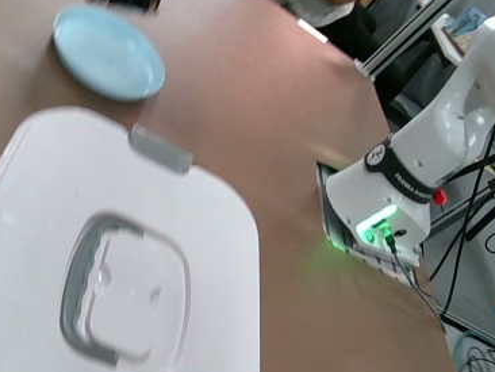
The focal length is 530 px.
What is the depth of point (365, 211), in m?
0.89
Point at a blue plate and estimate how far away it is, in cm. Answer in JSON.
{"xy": [108, 52], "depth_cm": 82.4}
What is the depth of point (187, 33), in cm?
103.5
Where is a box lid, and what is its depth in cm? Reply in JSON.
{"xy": [7, 279], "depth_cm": 32.6}
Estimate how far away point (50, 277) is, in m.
0.34
